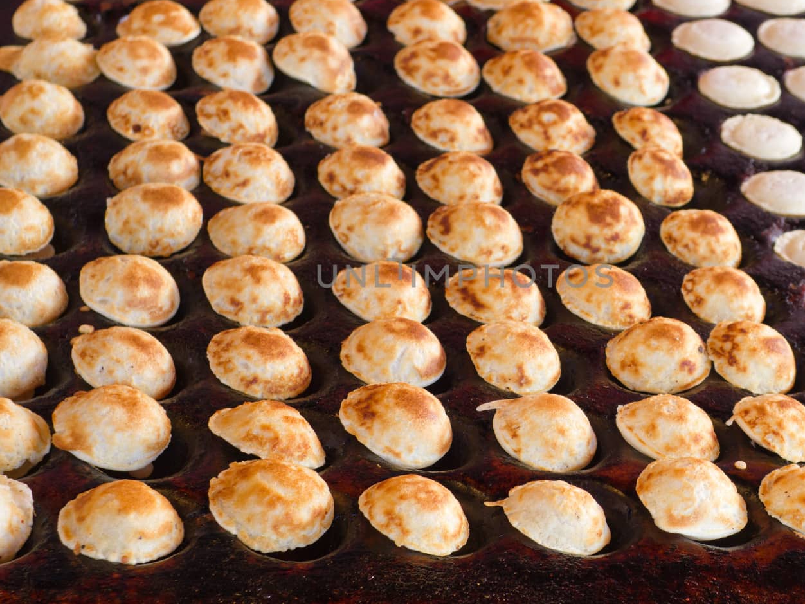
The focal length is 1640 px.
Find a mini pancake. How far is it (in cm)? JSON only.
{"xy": [557, 516], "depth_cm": 60.2}
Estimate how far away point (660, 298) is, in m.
0.712
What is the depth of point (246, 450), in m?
0.618
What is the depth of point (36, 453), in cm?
61.3
